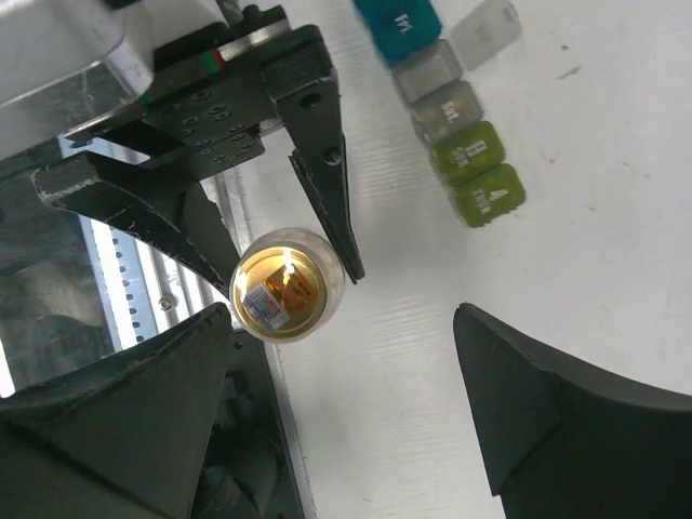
(1) Edge to edge, how wide is the gold lid, in inches? Leave out the unit.
Solution: 1.4
(2) For this image, determine the depth of the gold lid. I need it in inches. Leave out the unit.
Solution: 6.4
